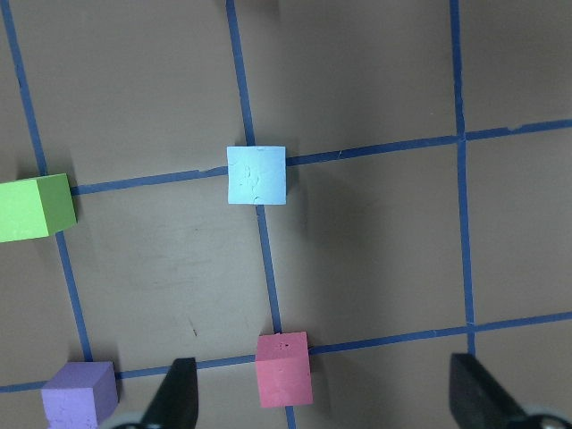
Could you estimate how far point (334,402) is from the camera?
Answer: Point (334,402) sits about 53.1 cm away.
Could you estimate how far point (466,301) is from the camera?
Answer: Point (466,301) sits about 50.9 cm away.
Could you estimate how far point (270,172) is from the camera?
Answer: Point (270,172) sits about 41.8 cm away.
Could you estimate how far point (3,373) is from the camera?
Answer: Point (3,373) sits about 51.7 cm away.
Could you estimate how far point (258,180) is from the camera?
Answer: Point (258,180) sits about 41.9 cm away.
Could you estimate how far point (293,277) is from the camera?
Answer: Point (293,277) sits about 49.9 cm away.
